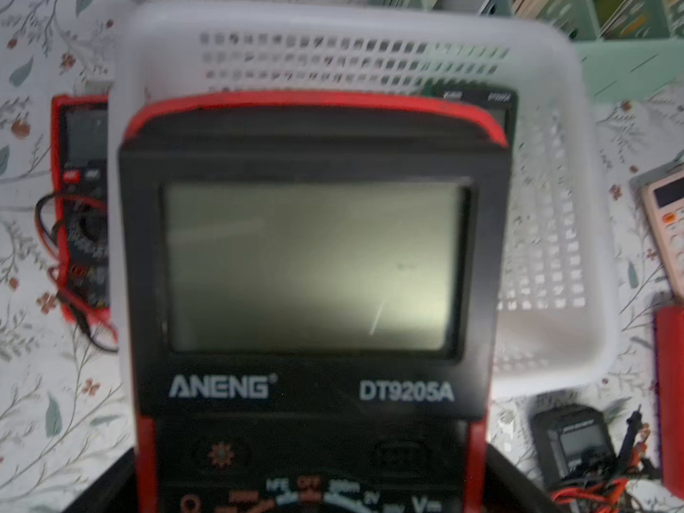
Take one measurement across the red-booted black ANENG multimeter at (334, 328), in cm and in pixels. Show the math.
Physical size: about 6.9 cm
Edges: (128, 328), (493, 328)
Size in the image = 493 - 128 = 365 px
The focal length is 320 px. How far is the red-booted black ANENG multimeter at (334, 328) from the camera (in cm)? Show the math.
Distance from the camera = focal length * physical size / size in the image = 320 * 6.9 / 365 = 6.0 cm
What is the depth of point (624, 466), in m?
0.295
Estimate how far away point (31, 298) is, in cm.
28.2
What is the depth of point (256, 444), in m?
0.065
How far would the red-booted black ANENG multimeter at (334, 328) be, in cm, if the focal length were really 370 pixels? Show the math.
Distance from the camera = focal length * physical size / size in the image = 370 * 6.9 / 365 = 7.0 cm
